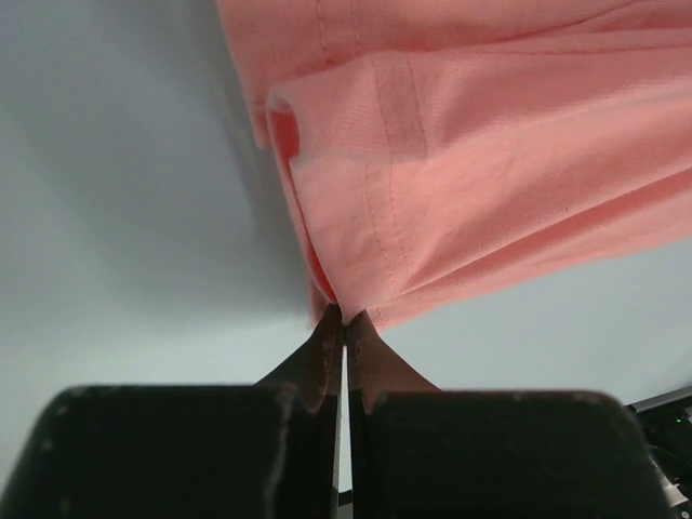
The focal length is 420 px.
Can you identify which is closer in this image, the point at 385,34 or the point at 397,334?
the point at 385,34

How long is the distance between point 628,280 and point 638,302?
33 mm

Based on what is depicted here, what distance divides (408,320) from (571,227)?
7.1cm

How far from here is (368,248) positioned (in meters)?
0.133

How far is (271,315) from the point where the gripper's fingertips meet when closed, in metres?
0.024

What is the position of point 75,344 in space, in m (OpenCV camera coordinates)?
(-0.082, 0.027, 0.128)

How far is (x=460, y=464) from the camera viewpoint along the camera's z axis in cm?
3.1

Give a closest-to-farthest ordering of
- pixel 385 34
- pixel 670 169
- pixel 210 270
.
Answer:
1. pixel 385 34
2. pixel 210 270
3. pixel 670 169

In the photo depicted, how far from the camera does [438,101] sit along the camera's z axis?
0.107 metres

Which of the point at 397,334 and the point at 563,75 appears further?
the point at 397,334

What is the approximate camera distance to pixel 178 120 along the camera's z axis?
0.090 meters

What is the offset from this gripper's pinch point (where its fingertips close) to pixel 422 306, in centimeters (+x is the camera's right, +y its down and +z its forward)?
(3.2, 0.2, 1.5)

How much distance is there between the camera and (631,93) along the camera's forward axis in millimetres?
119

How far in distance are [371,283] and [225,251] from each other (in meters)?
0.049

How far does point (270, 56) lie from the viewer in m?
0.088

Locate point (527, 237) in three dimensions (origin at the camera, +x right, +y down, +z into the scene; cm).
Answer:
(6.6, -0.7, 15.3)

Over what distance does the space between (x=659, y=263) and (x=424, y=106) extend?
180 millimetres

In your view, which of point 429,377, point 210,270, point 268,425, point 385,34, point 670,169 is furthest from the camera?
point 429,377

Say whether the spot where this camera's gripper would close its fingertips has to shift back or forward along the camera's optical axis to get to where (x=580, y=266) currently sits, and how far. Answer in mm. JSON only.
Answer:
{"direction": "forward", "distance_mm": 41}

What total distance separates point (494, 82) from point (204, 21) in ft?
0.235

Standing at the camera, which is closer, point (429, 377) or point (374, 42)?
point (374, 42)

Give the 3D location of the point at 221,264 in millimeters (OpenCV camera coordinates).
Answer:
(-36, 2, 122)

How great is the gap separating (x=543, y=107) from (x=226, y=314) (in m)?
0.112

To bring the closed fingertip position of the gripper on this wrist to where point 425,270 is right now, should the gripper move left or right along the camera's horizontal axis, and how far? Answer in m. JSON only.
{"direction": "right", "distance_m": 0.030}

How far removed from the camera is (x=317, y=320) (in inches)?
5.95

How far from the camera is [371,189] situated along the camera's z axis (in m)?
0.121

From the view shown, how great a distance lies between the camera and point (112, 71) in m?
0.080
